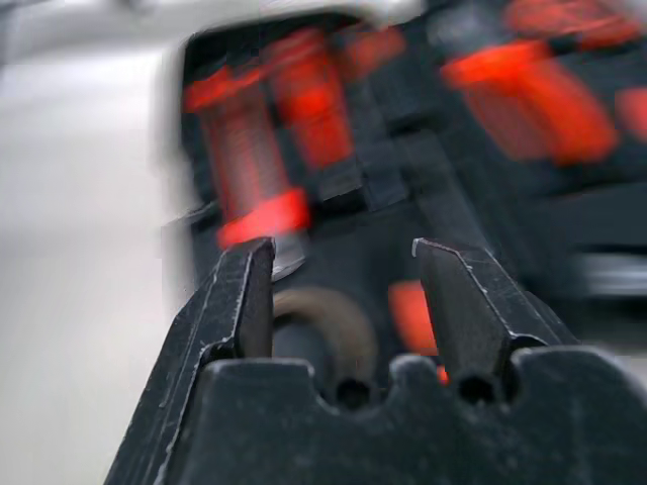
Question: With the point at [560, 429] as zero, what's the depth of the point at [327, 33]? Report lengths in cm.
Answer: Roughly 19.8 centimeters.

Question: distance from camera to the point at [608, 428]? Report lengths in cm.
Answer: Roughly 5.0 centimeters.

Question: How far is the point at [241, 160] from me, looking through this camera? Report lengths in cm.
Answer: Roughly 19.8 centimeters.

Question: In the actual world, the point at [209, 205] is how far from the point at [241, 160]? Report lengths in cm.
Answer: Roughly 3.0 centimeters.

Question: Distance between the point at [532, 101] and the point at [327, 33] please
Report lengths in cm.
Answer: Roughly 12.6 centimeters.

